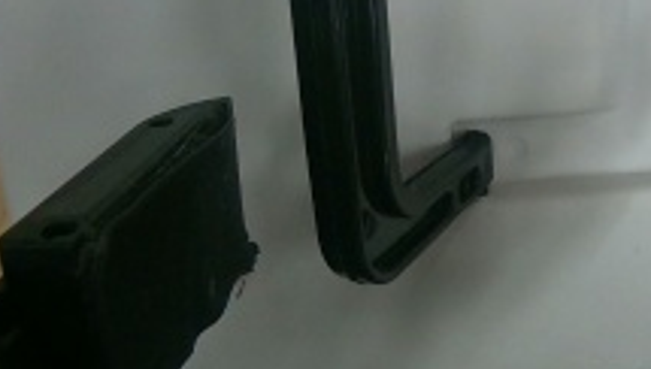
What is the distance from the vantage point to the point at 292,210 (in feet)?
0.44

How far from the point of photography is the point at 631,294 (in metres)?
0.13

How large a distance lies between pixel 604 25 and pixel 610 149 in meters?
0.03

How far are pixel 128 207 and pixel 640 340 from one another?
113 millimetres

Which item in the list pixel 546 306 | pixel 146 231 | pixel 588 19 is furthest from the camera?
pixel 546 306

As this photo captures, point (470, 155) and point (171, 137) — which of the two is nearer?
point (171, 137)

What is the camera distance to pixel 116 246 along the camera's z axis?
71mm

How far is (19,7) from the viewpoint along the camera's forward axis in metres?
0.13

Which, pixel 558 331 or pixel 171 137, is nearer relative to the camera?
pixel 171 137

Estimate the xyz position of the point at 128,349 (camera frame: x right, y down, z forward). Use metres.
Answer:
(-0.020, 0.017, 0.075)

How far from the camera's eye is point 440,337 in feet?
0.47

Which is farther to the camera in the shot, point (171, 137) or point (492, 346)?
point (492, 346)

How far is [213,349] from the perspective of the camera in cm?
14.9

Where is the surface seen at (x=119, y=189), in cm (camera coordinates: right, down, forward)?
(-2.1, 0.0, 7.6)

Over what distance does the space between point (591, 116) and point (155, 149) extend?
8.3 centimetres

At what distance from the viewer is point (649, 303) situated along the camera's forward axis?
0.440ft

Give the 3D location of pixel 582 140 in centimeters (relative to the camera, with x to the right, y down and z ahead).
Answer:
(5.1, -0.9, 12.5)

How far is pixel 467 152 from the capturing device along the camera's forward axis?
0.391 feet

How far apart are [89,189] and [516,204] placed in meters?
0.08

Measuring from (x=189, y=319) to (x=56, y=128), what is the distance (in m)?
0.06

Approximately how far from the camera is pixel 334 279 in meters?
0.14

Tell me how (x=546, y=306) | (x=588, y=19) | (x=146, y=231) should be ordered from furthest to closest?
1. (x=546, y=306)
2. (x=588, y=19)
3. (x=146, y=231)
